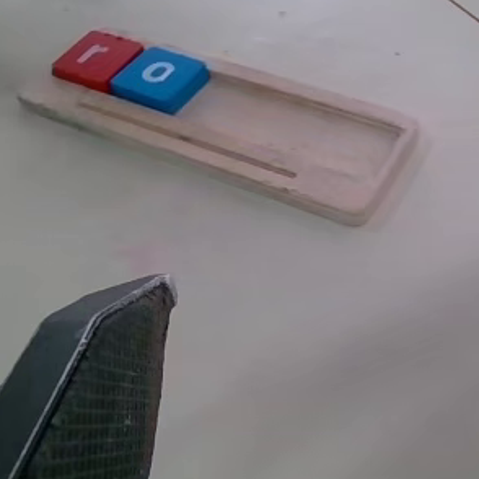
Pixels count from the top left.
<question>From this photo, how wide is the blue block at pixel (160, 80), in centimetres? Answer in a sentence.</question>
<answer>The breadth of the blue block at pixel (160, 80) is about 3.3 centimetres.</answer>
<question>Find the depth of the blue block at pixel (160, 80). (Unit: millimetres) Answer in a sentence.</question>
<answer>The range from the camera to the blue block at pixel (160, 80) is 260 millimetres.</answer>
